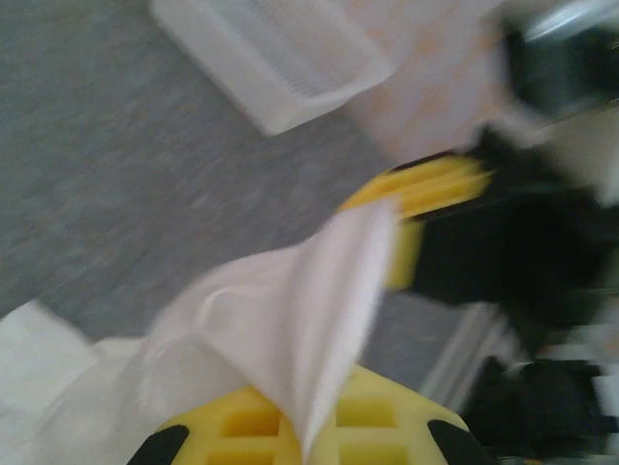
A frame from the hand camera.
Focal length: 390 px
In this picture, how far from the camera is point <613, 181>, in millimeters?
145 millimeters
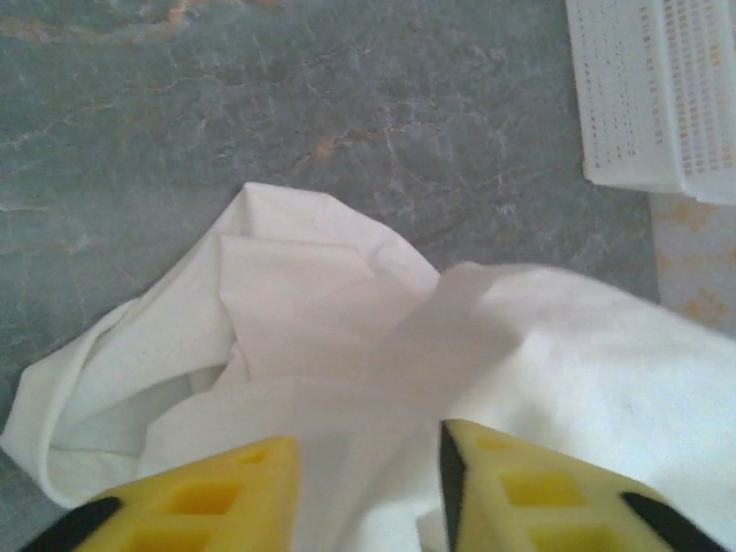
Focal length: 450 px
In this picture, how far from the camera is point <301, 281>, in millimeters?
256 millimeters
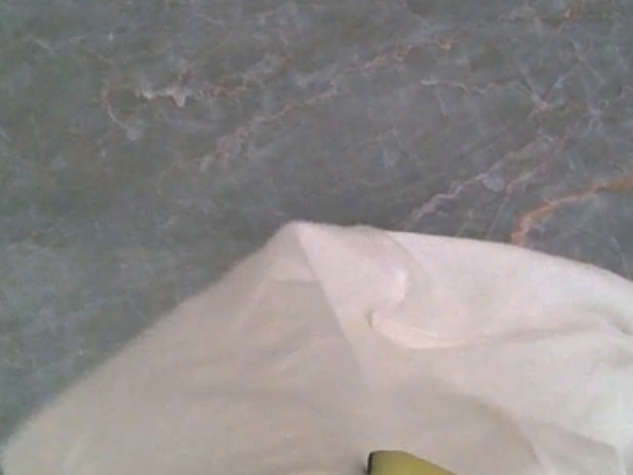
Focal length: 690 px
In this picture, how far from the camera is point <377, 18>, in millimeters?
322 millimeters
